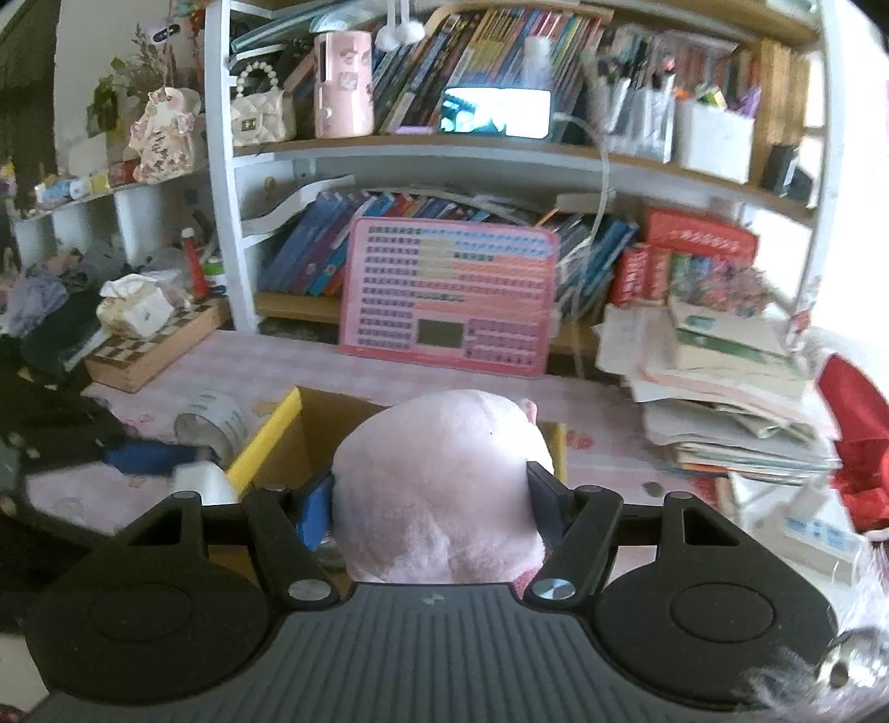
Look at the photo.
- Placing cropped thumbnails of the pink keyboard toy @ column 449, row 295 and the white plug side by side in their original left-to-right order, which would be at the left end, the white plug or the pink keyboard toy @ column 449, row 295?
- The white plug
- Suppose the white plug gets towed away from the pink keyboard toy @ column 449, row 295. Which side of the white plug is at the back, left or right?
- Right
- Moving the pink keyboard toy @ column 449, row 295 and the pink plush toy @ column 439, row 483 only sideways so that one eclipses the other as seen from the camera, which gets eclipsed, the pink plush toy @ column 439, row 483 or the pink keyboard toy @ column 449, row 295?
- The pink keyboard toy
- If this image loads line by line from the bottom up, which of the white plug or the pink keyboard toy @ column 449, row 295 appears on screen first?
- The white plug
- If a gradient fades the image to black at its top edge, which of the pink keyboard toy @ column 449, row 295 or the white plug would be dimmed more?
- The pink keyboard toy
